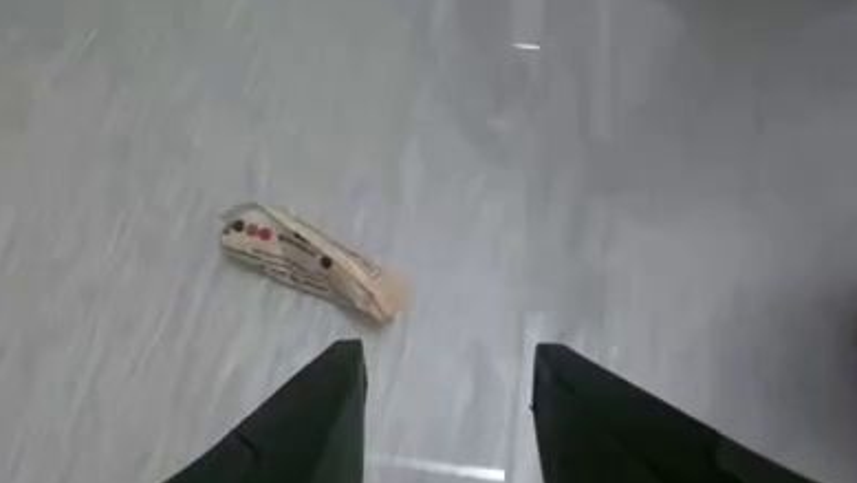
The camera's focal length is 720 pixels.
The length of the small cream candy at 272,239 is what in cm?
Approximately 7.8 cm.

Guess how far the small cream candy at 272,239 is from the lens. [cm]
That's 27.5 cm.

